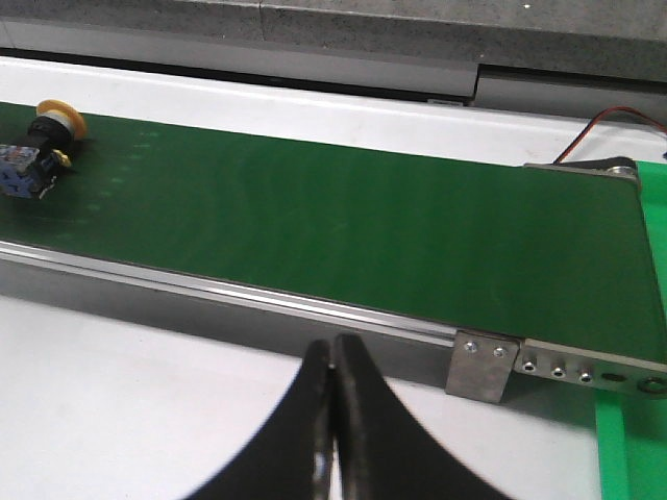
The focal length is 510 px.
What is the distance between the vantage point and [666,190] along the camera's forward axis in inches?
16.70

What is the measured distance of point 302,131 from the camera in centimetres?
52.8

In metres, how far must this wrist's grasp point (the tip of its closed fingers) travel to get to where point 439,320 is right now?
0.18

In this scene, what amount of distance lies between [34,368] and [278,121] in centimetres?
32.0

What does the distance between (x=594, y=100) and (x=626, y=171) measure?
0.585 feet

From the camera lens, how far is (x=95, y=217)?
35.2 cm

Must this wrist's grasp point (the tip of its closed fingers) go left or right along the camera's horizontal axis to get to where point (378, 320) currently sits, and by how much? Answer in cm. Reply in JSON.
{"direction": "right", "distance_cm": 2.5}

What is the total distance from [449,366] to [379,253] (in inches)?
3.09

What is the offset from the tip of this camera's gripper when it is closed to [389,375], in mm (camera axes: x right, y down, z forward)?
(36, 58, 219)

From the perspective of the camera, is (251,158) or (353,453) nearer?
(353,453)

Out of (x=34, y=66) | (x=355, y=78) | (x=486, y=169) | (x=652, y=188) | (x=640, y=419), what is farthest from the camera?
(x=34, y=66)

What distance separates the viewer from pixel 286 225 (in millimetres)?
340

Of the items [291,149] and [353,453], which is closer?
[353,453]

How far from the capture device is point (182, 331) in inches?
14.36

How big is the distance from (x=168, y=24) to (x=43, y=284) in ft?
1.04

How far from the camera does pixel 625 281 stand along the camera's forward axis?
29.8cm

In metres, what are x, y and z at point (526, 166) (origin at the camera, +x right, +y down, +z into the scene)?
(0.142, -0.052, 0.372)

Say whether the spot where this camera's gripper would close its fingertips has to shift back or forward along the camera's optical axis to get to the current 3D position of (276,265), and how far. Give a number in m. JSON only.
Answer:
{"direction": "forward", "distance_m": 0.200}

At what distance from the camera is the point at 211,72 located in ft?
1.98

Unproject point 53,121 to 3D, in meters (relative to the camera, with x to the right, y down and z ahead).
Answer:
(-0.203, -0.086, 0.380)

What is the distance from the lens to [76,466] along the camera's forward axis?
0.30 m

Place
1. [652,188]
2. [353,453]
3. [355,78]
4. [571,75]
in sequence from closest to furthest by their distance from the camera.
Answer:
1. [353,453]
2. [652,188]
3. [571,75]
4. [355,78]

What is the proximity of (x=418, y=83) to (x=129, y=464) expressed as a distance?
1.443 feet

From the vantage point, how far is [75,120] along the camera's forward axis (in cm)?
39.5

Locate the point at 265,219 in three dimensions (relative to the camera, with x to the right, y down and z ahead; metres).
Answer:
(-0.044, -0.013, 0.345)

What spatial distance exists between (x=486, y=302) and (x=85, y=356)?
0.873 ft

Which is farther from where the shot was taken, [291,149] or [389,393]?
[291,149]
